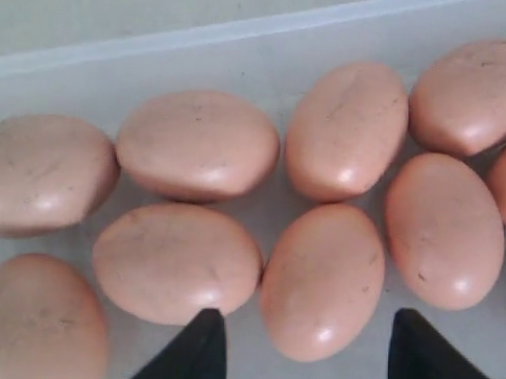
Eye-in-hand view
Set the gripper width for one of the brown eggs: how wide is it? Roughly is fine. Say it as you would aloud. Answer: four centimetres
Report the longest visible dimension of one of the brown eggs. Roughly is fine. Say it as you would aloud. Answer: six centimetres
